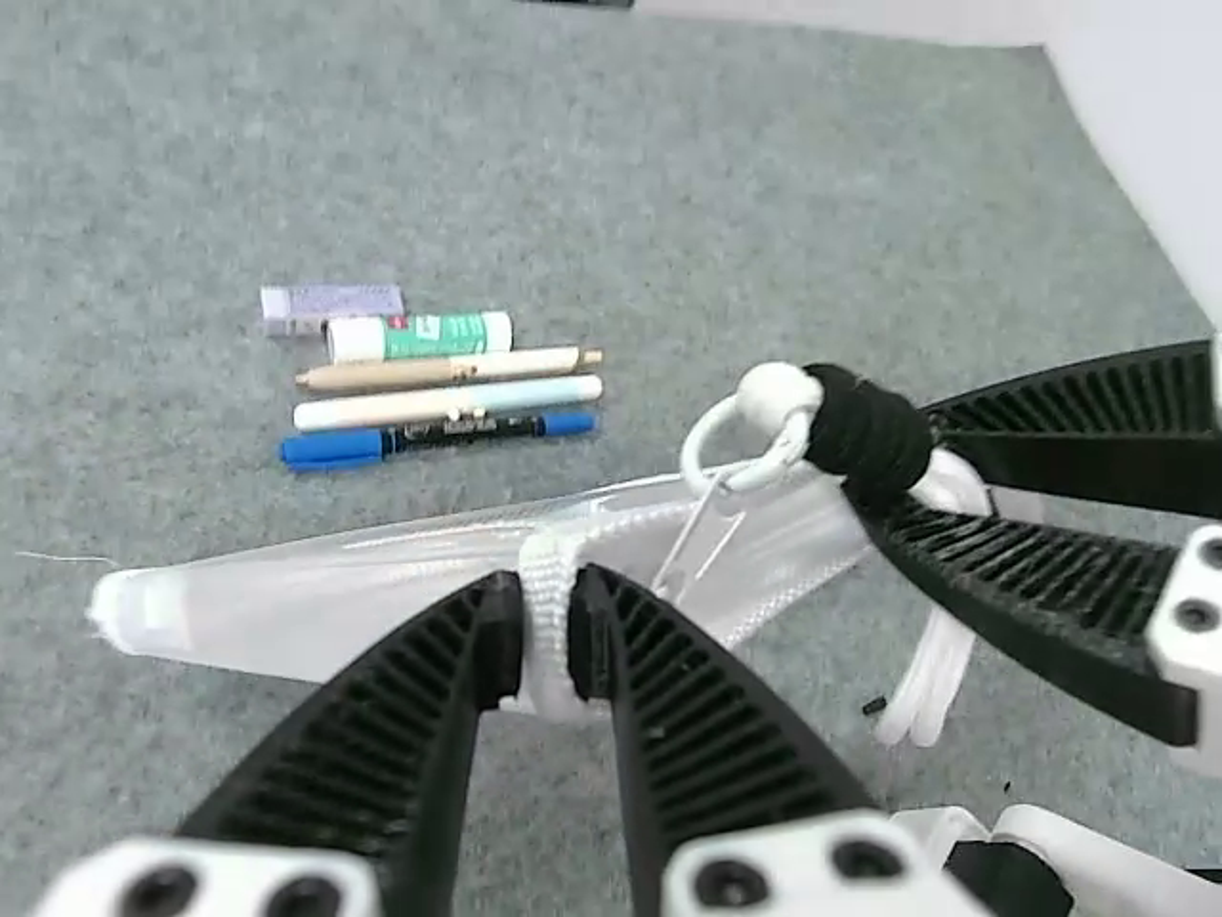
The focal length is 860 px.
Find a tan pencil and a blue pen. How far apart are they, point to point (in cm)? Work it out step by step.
Tan pencil: at (548, 362), depth ≈ 43.6 cm
Blue pen: at (333, 449), depth ≈ 37.2 cm
Gap in the image plane ≈ 10.0 cm
Depth gap = 43.6 − 37.2 = 6.4 cm
Distance = √(gap in the image plane² + depth gap²) = √(10.0² + 6.4²) = 11.9 cm
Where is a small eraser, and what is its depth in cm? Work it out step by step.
Pixel: (294, 310)
Edge pixels: (262, 310), (403, 310)
Size in pixels = 403 − 262 = 141 px
Actual size ≈ 6.4 cm
Depth = focal length × actual size / size in pixels = 860 × 6.4 / 141 = 39.0 cm
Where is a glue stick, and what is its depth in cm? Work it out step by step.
Pixel: (371, 339)
Edge pixels: (329, 342), (510, 329)
Size in pixels = √((510 − 329)² + (342 − 329)²) = 181 px
Actual size ≈ 8.8 cm
Depth = focal length × actual size / size in pixels = 860 × 8.8 / 181 = 41.8 cm
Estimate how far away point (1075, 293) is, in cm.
63.9
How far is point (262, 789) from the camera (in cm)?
8.6
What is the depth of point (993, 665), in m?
0.452
